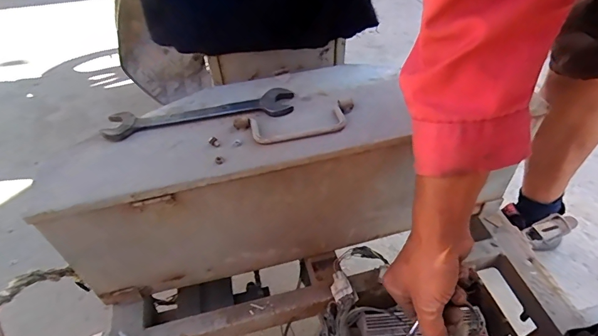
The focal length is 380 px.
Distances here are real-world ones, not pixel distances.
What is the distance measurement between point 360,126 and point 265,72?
20.4 centimetres

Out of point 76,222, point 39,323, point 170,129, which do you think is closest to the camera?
point 76,222

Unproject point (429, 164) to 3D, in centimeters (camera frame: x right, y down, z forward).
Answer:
(11.7, -0.3, 34.0)

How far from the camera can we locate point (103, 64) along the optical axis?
120.0cm

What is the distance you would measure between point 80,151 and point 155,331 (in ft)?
0.750

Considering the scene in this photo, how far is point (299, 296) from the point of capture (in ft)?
1.582

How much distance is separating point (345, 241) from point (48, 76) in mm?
1008

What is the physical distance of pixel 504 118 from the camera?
321mm

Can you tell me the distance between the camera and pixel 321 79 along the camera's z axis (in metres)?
0.496

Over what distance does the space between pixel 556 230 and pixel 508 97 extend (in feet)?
1.028

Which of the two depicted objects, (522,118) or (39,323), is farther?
(39,323)

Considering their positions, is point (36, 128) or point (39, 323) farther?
point (36, 128)

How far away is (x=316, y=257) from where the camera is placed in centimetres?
51.6

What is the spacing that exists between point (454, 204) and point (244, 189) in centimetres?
20.7

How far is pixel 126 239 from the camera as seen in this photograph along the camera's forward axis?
0.407 meters

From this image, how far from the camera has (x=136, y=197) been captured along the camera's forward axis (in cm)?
37.0

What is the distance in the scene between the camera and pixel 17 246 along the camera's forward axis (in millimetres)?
823

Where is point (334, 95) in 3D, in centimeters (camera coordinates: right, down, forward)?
(4.3, -8.9, 46.6)

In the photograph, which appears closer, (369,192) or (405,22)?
(369,192)

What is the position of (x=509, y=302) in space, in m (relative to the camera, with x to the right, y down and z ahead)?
(0.441, 0.281, 0.796)

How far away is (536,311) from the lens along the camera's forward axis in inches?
18.68

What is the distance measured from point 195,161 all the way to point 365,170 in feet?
0.614

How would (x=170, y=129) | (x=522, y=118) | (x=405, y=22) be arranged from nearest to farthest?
1. (x=522, y=118)
2. (x=170, y=129)
3. (x=405, y=22)
